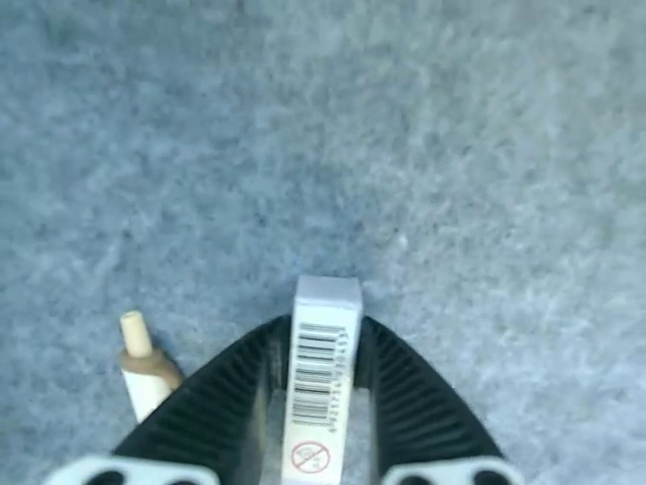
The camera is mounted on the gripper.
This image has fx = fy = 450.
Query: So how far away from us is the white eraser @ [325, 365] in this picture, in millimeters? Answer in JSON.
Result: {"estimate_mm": 109}
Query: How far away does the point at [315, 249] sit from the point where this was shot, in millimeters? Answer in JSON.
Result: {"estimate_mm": 116}
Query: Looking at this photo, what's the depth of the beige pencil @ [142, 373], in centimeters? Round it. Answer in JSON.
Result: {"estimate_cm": 12}
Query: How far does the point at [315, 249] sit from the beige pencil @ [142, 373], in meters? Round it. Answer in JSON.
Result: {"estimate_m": 0.06}
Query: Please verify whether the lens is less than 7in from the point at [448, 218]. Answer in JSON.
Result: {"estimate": true}
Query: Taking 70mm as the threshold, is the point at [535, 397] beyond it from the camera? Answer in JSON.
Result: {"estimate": true}
